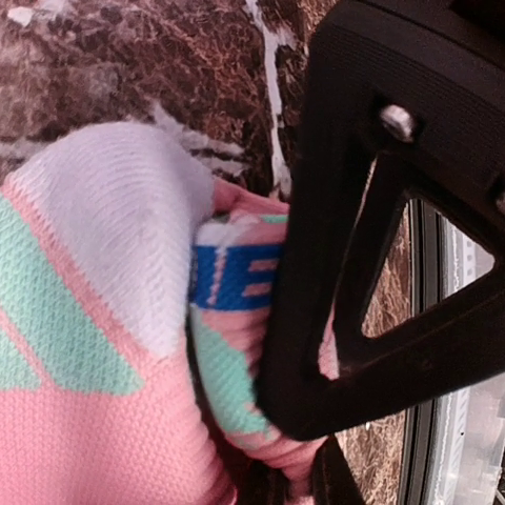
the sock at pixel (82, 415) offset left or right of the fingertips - left: 3.8 centimeters
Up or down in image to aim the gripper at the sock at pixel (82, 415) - up
